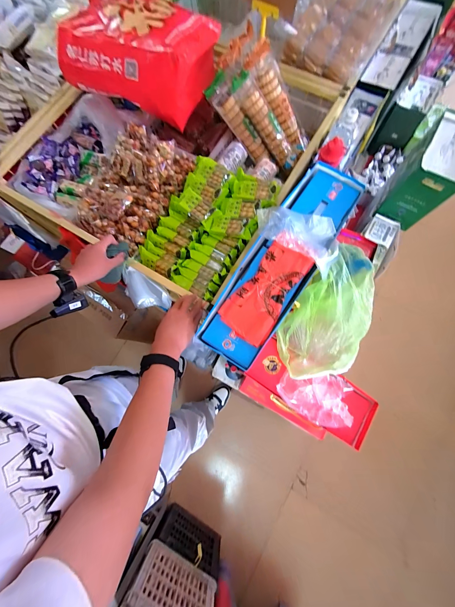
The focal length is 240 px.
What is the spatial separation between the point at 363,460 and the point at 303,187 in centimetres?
192.3

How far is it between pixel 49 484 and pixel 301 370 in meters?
0.566

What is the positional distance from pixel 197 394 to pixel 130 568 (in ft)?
2.227

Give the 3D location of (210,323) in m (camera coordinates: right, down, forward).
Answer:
(-0.038, 0.045, 0.540)

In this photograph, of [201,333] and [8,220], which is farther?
[8,220]

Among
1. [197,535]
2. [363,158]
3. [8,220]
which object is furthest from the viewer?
[363,158]

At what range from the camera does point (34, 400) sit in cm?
34.3

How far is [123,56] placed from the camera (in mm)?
661

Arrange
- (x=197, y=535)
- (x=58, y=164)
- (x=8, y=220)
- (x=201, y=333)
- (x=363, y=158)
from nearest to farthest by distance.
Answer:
1. (x=201, y=333)
2. (x=58, y=164)
3. (x=8, y=220)
4. (x=197, y=535)
5. (x=363, y=158)

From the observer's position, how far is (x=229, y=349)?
20.71 inches

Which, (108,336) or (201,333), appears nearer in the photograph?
(201,333)

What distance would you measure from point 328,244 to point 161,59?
0.665 meters

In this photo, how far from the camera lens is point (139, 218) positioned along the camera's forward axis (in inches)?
28.34

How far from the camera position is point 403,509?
4.654ft

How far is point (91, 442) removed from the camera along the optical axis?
362 millimetres

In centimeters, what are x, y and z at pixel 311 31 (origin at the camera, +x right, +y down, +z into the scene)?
(28.1, -90.7, 79.7)

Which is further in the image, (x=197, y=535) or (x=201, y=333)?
(x=197, y=535)

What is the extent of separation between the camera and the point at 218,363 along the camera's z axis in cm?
132.7

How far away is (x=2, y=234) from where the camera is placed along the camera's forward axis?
128.7 cm

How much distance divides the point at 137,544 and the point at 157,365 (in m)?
1.122

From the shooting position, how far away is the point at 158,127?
87.4 centimetres

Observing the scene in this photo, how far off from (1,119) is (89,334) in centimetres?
83.4

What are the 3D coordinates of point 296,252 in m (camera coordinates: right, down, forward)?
(0.160, -0.117, 0.550)
